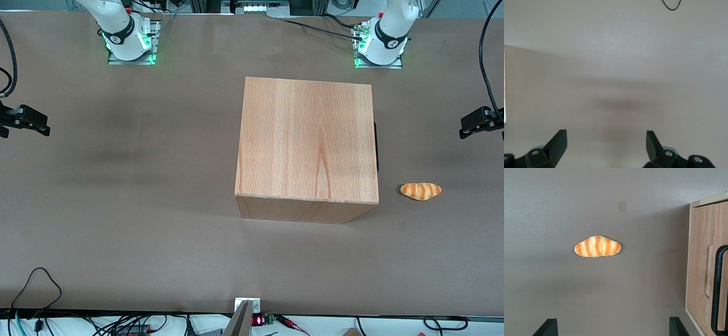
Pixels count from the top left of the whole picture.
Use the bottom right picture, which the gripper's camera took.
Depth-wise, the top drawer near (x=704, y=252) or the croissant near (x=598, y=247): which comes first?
The top drawer.
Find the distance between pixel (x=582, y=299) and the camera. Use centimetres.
62.2 centimetres.
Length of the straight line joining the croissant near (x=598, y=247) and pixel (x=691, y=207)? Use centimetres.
29.7 centimetres.
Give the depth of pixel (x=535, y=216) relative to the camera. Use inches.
23.4 inches.
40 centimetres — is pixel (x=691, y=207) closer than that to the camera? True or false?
False.
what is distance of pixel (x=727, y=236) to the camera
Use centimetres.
34.4 centimetres.
